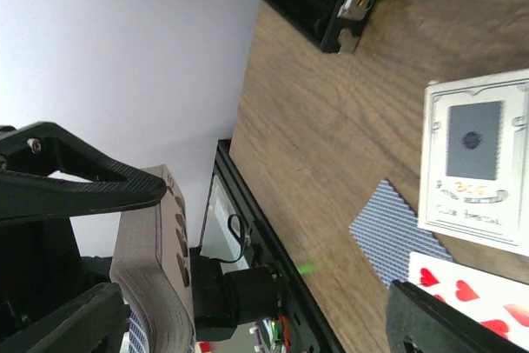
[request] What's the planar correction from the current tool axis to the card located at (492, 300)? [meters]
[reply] 0.137 to the right, 0.072 down
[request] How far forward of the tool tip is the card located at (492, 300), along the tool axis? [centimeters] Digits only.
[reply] 7.4
